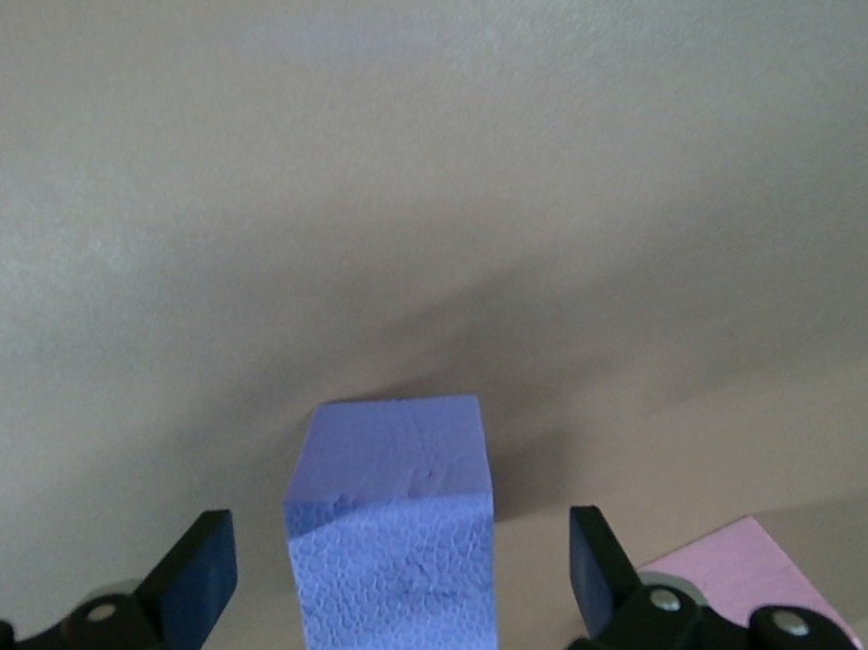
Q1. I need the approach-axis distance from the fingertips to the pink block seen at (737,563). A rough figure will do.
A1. around 5cm

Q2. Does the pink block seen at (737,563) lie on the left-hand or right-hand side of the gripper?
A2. right

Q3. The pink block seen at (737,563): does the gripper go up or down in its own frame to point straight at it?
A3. down

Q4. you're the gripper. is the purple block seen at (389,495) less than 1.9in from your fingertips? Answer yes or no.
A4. yes

